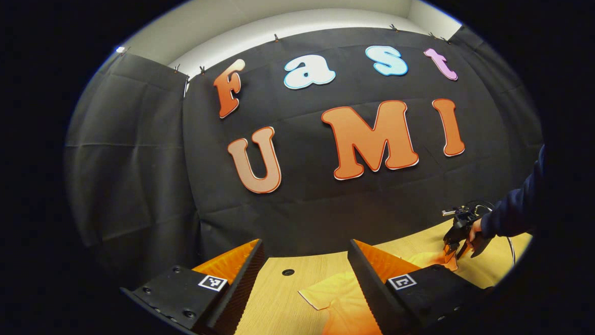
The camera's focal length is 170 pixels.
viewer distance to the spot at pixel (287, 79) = 738 millimetres
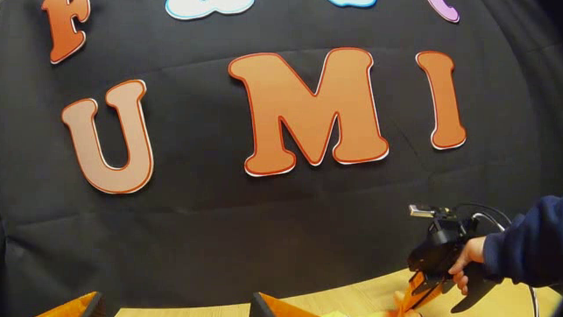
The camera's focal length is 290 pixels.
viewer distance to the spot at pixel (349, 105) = 708 millimetres
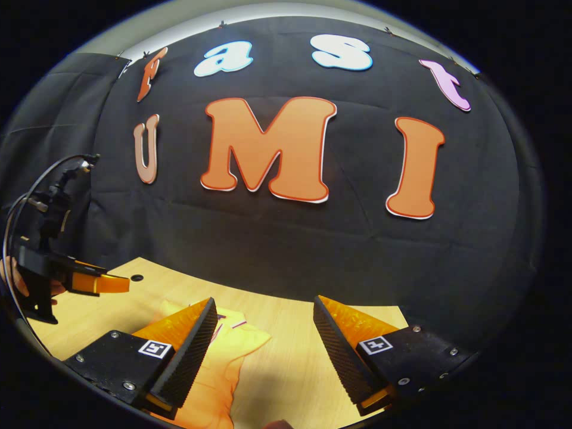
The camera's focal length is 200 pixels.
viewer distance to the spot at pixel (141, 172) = 539 millimetres
